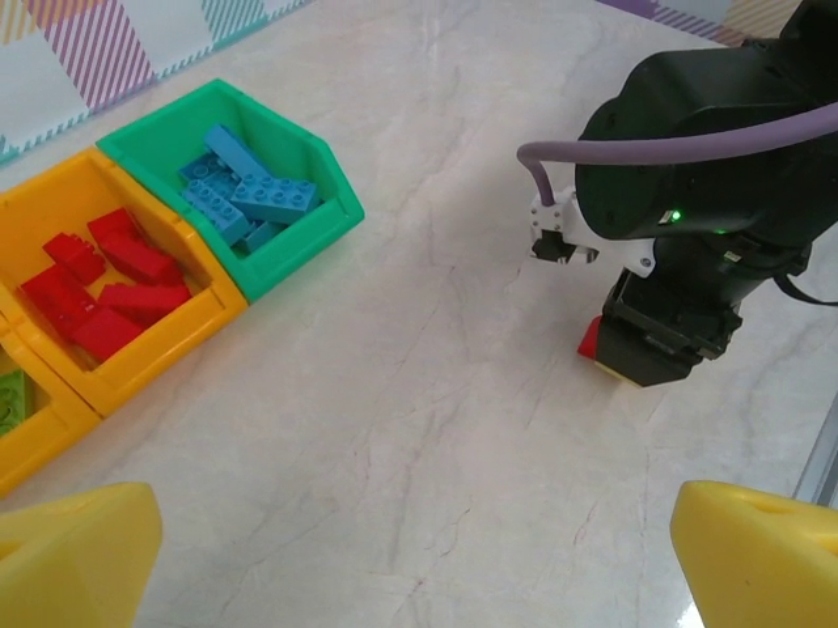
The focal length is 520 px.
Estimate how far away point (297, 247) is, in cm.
39.6
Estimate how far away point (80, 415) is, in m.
0.322
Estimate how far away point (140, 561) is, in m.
0.088
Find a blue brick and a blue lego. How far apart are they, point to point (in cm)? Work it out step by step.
Blue brick: pixel (219, 138), depth ≈ 43.2 cm
Blue lego: pixel (228, 221), depth ≈ 40.0 cm
Gap across the image ≈ 8.0 cm
Depth gap = 43.2 - 40.0 = 3.2 cm
Straight-line distance = √(gap across the image² + depth gap²) = √(8.0² + 3.2²) = 8.6 cm
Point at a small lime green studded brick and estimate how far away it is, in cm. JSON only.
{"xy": [21, 406], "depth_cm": 35.1}
